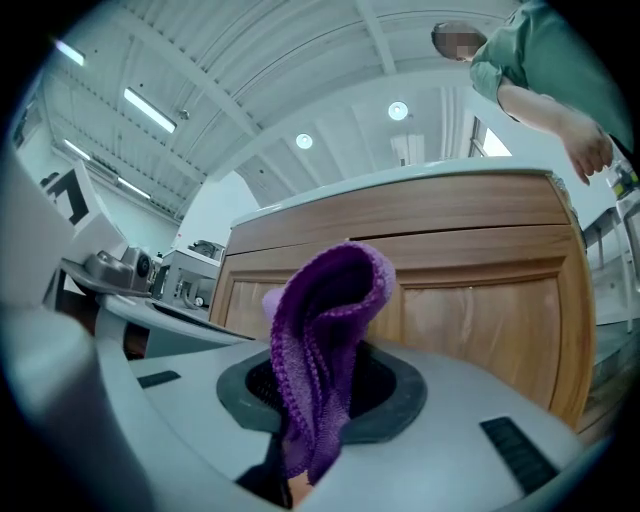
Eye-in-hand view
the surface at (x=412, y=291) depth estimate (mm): 122
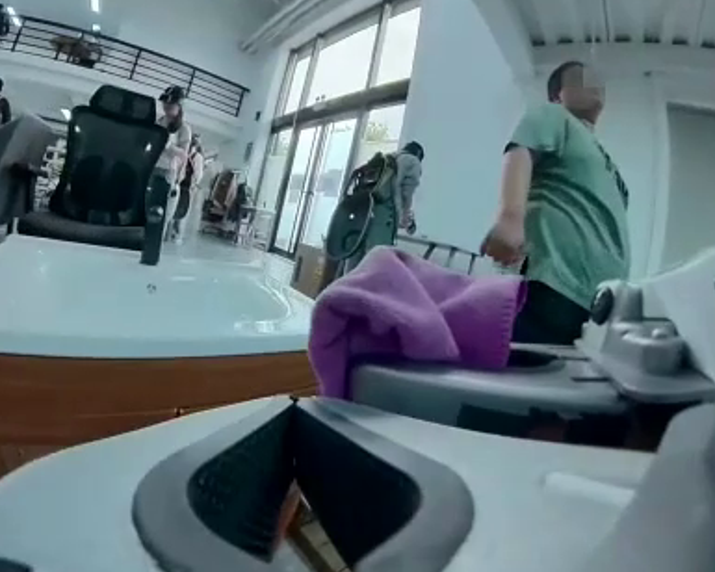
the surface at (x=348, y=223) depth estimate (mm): 1736
